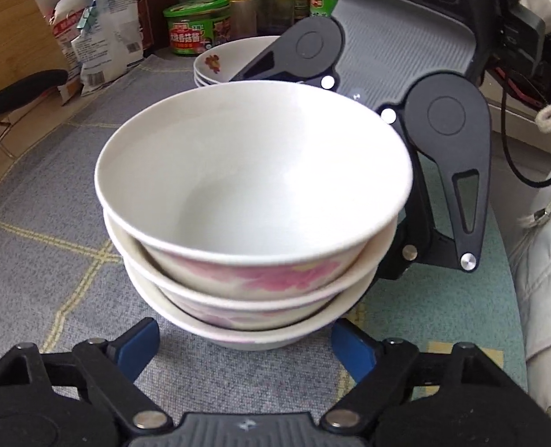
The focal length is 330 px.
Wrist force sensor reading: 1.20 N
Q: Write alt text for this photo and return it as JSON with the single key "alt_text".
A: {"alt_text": "A stack of white bowls with pink floral decoration on a cloth-covered table, with black robot grippers around it."}
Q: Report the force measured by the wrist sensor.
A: The wrist sensor measures a force of 1.20 N.
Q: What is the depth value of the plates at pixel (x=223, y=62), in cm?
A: Depth: 32.9cm.
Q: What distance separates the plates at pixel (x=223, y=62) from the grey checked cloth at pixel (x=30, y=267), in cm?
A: Roughly 28.0cm.
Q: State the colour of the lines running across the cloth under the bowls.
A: The lines on the cloth are yellow.
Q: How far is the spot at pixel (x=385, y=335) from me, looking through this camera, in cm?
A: Roughly 15.7cm.
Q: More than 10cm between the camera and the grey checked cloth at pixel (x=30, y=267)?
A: Yep.
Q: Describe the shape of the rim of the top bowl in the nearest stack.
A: Round
